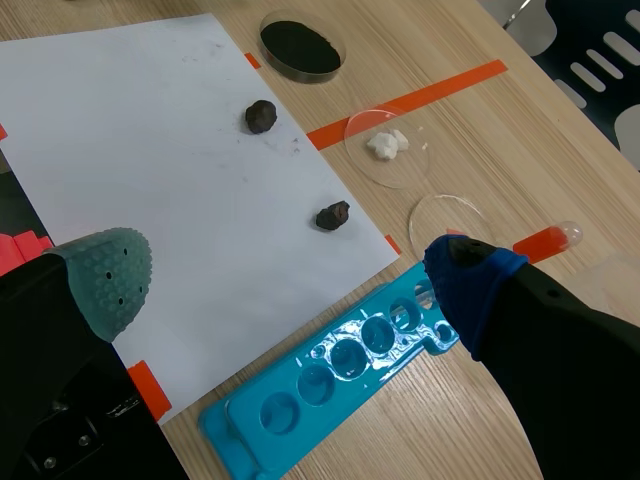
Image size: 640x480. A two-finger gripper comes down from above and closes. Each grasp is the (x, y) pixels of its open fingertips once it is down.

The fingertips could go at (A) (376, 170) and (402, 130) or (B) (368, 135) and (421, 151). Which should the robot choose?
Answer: A

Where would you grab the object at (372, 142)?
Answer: [[379, 125], [394, 169]]

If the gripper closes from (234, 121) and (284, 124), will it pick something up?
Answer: Yes

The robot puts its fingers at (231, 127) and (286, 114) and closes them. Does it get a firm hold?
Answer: Yes

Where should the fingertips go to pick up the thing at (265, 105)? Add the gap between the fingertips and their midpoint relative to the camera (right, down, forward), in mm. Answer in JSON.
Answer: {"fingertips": [[232, 112], [285, 129]], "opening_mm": 47, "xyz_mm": [-58, -101, 338]}

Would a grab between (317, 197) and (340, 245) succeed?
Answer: Yes

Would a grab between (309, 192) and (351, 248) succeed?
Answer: Yes

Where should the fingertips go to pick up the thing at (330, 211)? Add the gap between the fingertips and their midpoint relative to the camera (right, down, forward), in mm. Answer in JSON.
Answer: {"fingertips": [[323, 200], [339, 241]], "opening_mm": 39, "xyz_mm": [4, -14, 320]}

